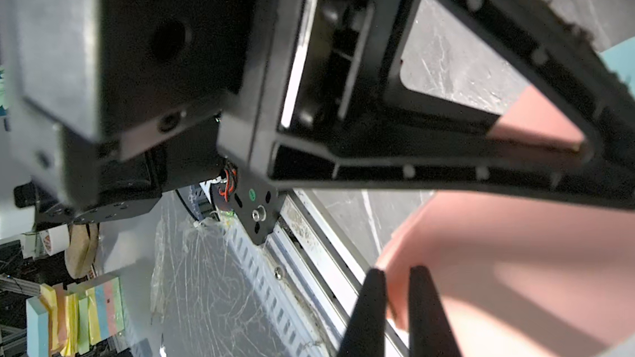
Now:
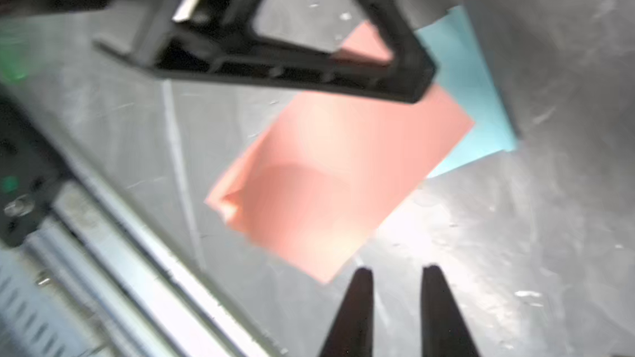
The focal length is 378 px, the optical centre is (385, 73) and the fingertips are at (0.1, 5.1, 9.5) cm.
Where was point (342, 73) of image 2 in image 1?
[503, 168]
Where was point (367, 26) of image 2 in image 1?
[541, 95]
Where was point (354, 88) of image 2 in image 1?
[531, 187]
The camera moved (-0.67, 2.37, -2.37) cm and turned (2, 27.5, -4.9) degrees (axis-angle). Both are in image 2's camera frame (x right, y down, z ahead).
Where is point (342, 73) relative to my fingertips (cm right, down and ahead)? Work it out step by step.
Match in image 1: (503, 168)
Lens distortion: small
With the camera's turn undone = (503, 168) rotated by (-2, -27.5, 4.9) degrees = (309, 182)
Disparity in y = 182 - 73 = 109 px
Pixels from centre = 182 - 73 = 109 px
Depth = (focal length * move down - pixels from centre * move ahead) / disparity = (378 * 2.37 - 109 * (-2.37)) / 109 = (895.86 - (-258.33)) / 109 = 1154.19 / 109 = 10.6 cm
Right of the camera = (x - centre x) * depth / focal length = (342 - 385) * 10.6 / 378 = -1.2 cm
Down from the camera = (y - centre y) * depth / focal length = (73 - 73) * 10.6 / 378 = 0.0 cm
From the fingertips = (right, down, depth) - fingertips = (-1.2, 0.0, 10.6) - (0.1, 5.1, 9.5) = (-1.3, -5.1, 1.1) cm
Between the fingers? no
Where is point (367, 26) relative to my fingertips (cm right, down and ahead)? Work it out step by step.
Match in image 1: (541, 95)
Lens distortion: small
With the camera's turn undone = (541, 95) rotated by (-2, -27.5, 4.9) degrees = (349, 111)
Disparity in y = 111 - 26 = 85 px
Pixels from centre = 111 - 73 = 38 px
Depth = (focal length * move down - pixels from centre * move ahead) / disparity = (378 * 2.37 - 38 * (-2.37)) / 85 = (895.86 - (-90.06)) / 85 = 985.92 / 85 = 11.6 cm
Right of the camera: about -0.5 cm
Down from the camera: about -1.3 cm
From the fingertips = (right, down, depth) - fingertips = (-0.5, -1.3, 11.6) - (0.1, 5.1, 9.5) = (-0.6, -6.4, 2.1) cm
Between the fingers? no
